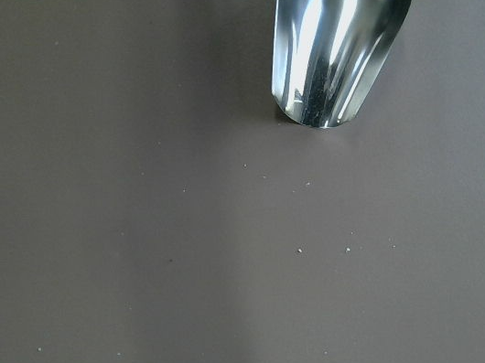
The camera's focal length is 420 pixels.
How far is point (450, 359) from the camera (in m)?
0.349
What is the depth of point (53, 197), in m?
0.344
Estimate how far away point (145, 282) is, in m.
0.347
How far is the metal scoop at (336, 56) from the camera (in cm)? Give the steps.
True size ~ 8.5 cm
Edge pixels: (274, 54), (385, 58)
Size in pixels = sqrt((385 - 274)**2 + (58 - 54)**2) = 111 px
Distance = focal length * true size / size in pixels = 420 * 8.5 / 111 = 32.2 cm
